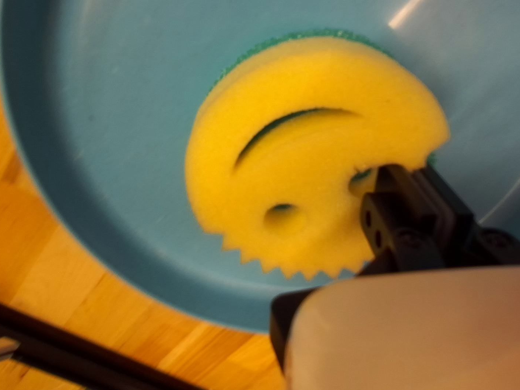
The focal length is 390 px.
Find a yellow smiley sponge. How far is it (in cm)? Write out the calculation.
Location: (318, 112)
Edges: (240, 252), (372, 46)
Apparent span = sqrt((372 - 240)**2 + (252 - 46)**2) = 245 px
Real span ~ 9.5 cm
Depth = focal length * real span / apparent span = 390 * 9.5 / 245 = 15.1 cm
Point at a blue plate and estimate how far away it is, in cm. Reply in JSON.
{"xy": [112, 64], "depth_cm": 16.4}
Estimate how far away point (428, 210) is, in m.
0.12
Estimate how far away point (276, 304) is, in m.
0.10
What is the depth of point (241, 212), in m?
0.16
